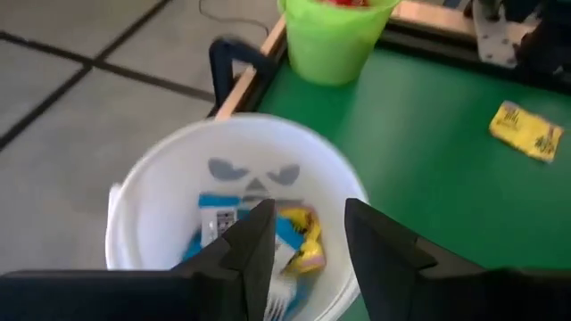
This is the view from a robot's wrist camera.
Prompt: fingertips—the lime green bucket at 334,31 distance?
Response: approximately 27.0 cm

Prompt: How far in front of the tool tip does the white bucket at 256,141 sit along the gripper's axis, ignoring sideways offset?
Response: approximately 11.3 cm

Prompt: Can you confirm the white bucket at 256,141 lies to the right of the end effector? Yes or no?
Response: no

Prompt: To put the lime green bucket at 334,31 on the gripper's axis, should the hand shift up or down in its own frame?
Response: up

